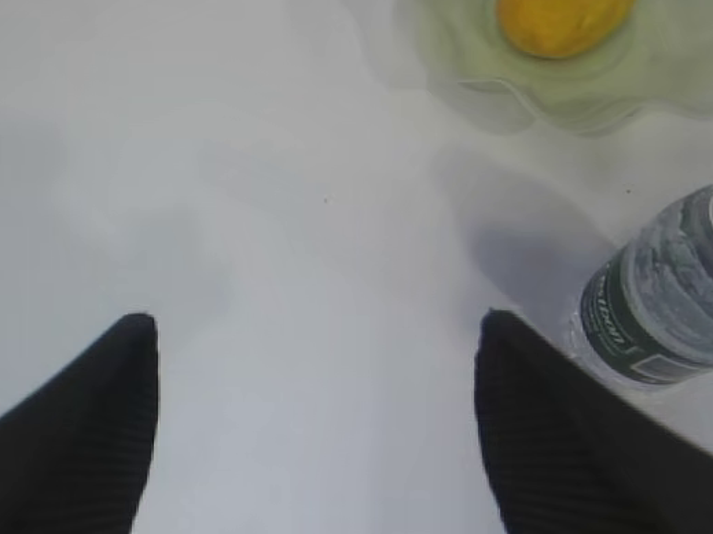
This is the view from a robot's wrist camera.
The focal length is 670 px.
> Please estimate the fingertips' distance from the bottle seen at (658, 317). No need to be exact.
roughly 18 centimeters
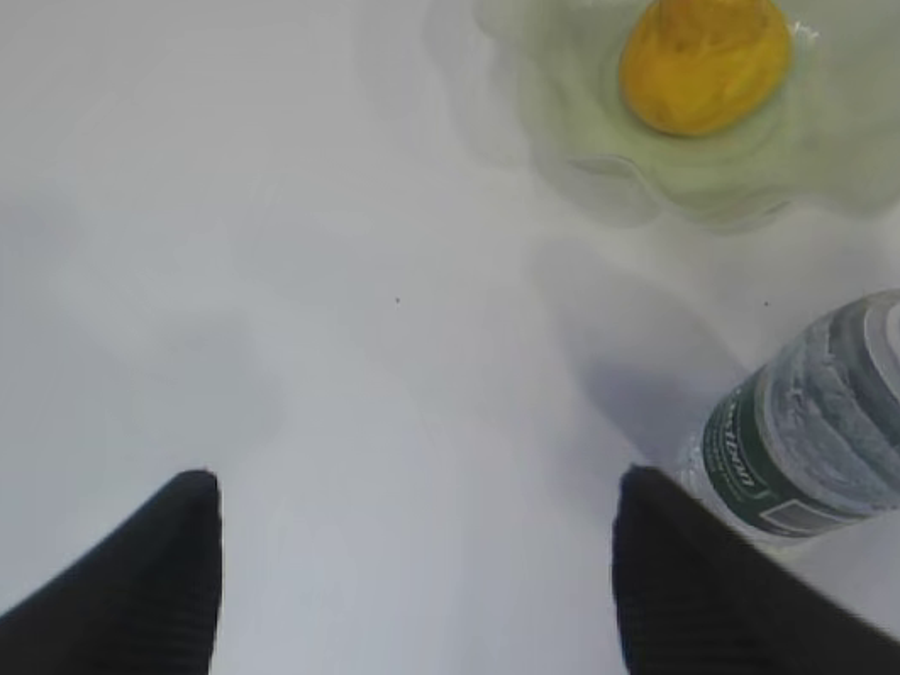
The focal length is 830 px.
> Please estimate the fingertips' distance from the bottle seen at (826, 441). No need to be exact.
roughly 16 centimeters
